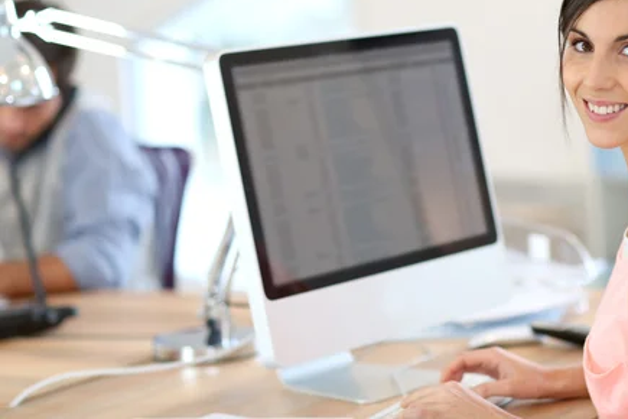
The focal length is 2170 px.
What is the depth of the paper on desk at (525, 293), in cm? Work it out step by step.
Edge pixels: (452, 321), (584, 291)
Physical size ≈ 21.0 cm
Size in pixels = sqrt((584 - 452)^2 + (321 - 291)^2) = 135 px
Depth = focal length * physical size / size in pixels = 2170 * 21.0 / 135 = 337.6 cm
